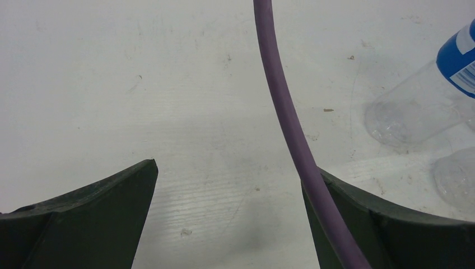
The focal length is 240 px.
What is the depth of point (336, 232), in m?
0.084
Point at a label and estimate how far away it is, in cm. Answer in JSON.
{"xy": [456, 56], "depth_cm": 17.3}
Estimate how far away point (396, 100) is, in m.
0.230
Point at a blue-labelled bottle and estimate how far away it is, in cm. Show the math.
Location: (428, 105)
Edges: (417, 71), (460, 123)
Span in pixels = √((460 - 417)² + (123 - 71)²) = 67 px
Real span ≈ 5.6 cm
Depth = focal length × real span / span in pixels = 240 × 5.6 / 67 = 20.1 cm
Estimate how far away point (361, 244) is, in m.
0.077
